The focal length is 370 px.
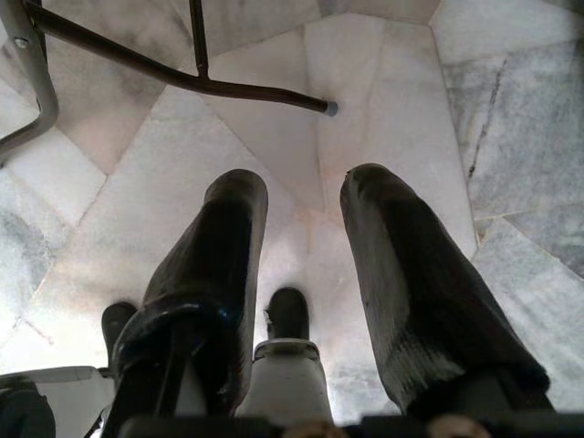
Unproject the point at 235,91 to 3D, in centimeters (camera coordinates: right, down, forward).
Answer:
(-8.9, -18.5, 56.3)

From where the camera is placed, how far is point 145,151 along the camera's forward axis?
68.1 centimetres

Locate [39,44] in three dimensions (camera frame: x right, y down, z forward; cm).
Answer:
(-24.7, -16.3, 35.6)

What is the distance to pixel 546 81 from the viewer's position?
0.680 m

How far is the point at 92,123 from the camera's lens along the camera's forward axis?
2.256ft

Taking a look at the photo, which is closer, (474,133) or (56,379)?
(56,379)

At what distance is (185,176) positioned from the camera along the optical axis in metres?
0.676

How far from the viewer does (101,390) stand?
0.387m

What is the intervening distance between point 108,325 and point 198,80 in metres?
0.432

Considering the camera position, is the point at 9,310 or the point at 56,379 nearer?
the point at 56,379

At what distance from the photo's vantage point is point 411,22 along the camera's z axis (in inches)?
27.08

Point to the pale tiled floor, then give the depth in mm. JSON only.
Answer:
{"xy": [511, 138], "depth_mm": 677}

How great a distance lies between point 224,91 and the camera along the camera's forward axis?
0.556 m

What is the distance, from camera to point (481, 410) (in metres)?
0.066

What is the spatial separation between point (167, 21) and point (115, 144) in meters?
0.250

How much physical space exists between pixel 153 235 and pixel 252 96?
307 millimetres

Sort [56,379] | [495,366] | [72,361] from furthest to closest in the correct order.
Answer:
[72,361] > [56,379] > [495,366]

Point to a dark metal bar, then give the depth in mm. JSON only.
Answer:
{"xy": [182, 78], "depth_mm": 505}

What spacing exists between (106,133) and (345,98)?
44.9 centimetres
